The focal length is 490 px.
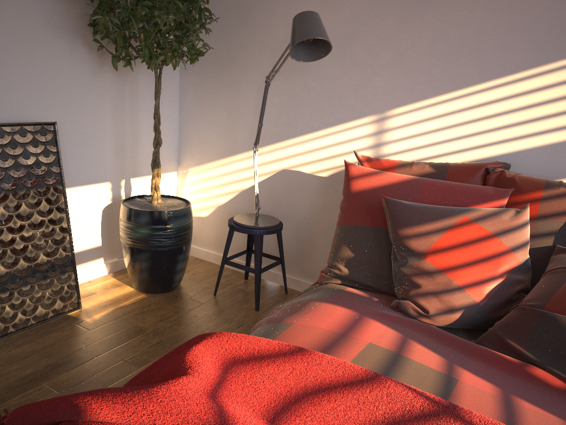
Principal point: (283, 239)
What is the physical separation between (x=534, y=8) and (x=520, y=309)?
1435mm

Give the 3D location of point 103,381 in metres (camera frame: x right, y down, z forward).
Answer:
(-0.79, 0.62, 2.14)

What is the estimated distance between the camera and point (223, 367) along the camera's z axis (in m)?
1.32

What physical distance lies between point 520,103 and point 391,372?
161cm

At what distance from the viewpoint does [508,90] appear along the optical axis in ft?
7.67

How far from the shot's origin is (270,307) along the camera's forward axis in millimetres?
2969

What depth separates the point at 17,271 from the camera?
243 cm

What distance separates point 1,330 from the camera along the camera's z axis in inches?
94.4

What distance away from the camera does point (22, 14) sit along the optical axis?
2.41 m

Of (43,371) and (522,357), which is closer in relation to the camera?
(522,357)

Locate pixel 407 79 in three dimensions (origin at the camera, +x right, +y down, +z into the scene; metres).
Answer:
(0.65, -0.84, 2.58)

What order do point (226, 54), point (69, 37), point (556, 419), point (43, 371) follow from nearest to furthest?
point (556, 419), point (43, 371), point (69, 37), point (226, 54)

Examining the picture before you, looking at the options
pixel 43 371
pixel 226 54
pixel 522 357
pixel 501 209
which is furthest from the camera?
pixel 226 54

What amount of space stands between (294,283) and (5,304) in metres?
1.67

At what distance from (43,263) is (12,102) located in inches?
32.7

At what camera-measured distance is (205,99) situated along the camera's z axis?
10.9 ft

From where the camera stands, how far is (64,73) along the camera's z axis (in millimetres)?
2672

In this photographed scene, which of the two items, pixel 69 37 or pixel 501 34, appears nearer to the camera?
pixel 501 34

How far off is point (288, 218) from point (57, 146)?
1.40m

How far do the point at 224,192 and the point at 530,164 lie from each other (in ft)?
6.27

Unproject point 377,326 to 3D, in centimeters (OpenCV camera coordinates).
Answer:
(32, 29, 166)

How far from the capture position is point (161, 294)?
9.89ft

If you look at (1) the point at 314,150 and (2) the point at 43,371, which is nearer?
(2) the point at 43,371
